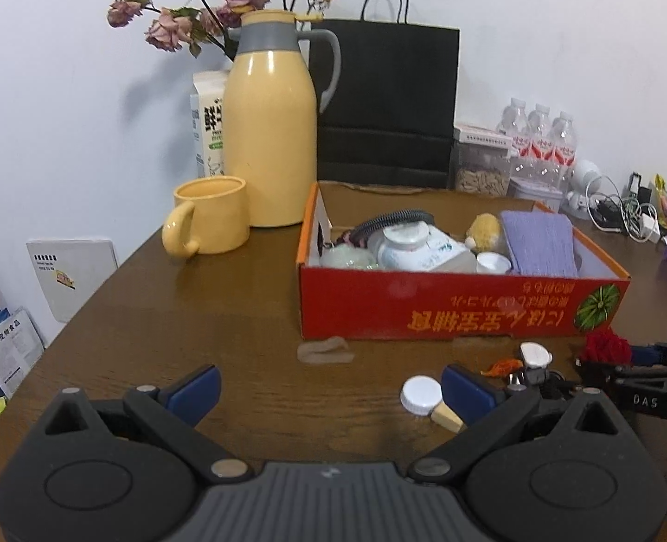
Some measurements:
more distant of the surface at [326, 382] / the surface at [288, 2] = surface at [288, 2]
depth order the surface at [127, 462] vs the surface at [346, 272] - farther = surface at [346, 272]
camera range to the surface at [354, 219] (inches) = 19
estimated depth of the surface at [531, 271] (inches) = 13
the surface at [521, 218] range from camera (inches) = 15
